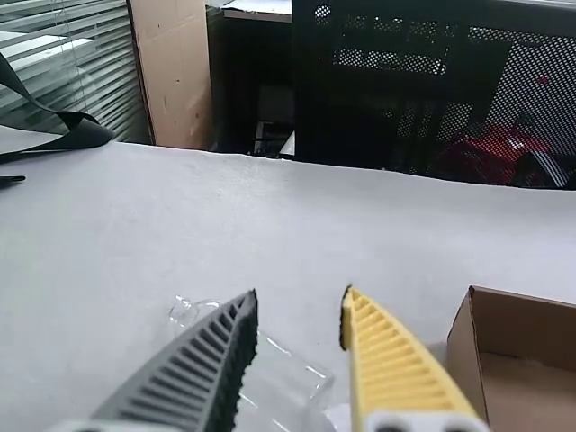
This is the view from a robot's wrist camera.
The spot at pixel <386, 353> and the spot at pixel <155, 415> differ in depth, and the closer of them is the spot at pixel <155, 415>.
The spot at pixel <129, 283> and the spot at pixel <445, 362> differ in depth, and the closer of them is the spot at pixel <445, 362>.
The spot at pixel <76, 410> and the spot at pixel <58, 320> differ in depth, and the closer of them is the spot at pixel <76, 410>.
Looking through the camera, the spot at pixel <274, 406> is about 23.1 centimetres away.
